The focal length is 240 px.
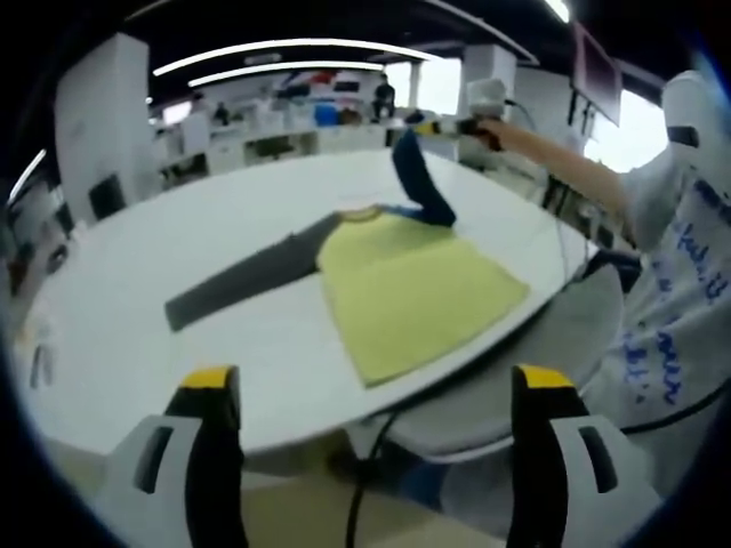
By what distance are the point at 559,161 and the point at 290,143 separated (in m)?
3.452

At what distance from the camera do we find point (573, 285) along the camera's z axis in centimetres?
43.4

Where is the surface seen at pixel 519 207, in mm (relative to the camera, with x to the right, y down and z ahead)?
(544, -227, 775)

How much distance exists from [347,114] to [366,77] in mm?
4802

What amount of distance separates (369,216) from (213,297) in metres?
0.414

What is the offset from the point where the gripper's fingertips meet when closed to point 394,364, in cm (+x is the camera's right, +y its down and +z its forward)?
(3.0, 7.7, 17.7)

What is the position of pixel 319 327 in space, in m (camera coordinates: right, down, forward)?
(-0.081, 0.088, 0.346)

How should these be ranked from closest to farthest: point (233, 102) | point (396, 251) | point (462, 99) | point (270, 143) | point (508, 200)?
point (396, 251), point (508, 200), point (270, 143), point (462, 99), point (233, 102)

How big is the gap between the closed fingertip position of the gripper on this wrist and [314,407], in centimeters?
18.4

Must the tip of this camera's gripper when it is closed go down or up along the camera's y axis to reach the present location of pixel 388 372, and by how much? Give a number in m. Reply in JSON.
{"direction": "down", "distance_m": 0.084}

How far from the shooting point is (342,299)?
38.7cm

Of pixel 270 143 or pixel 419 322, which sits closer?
pixel 419 322

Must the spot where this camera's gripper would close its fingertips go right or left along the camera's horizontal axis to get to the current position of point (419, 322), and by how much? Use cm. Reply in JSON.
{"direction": "right", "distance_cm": 7.2}

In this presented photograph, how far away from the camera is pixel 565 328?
1.141ft

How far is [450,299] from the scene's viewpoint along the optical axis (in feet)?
1.308

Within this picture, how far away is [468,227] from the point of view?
611 mm

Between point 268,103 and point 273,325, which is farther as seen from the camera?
point 268,103

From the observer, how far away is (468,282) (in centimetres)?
43.5

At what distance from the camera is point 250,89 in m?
4.630

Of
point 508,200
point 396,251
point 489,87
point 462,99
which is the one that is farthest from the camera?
point 462,99

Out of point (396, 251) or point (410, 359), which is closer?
point (410, 359)

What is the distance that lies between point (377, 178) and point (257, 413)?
32.88 inches

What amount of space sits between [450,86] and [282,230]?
5.996 m

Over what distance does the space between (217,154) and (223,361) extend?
2.365 m

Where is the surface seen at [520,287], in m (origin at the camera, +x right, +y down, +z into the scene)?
(0.298, 0.039, 0.430)

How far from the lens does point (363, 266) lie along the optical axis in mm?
458

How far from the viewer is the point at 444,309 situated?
381 millimetres
